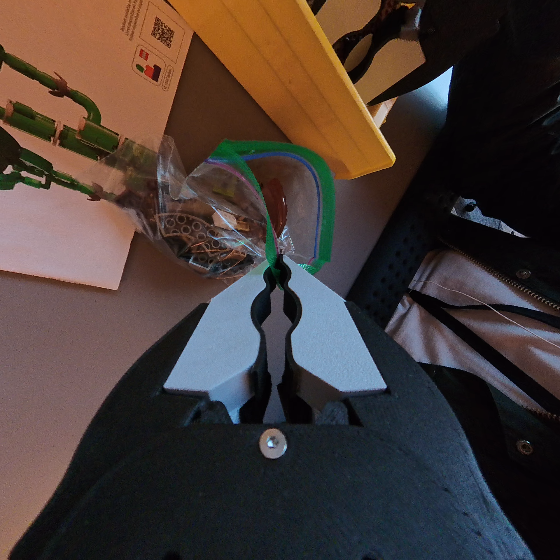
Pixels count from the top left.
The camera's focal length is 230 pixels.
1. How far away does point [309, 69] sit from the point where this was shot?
around 0.132 m
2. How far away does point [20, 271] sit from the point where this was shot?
around 0.152 m
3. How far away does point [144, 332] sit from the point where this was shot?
around 0.201 m
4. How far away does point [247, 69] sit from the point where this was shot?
around 0.165 m
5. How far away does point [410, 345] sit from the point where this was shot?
around 0.331 m
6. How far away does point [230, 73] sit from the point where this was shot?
around 0.183 m
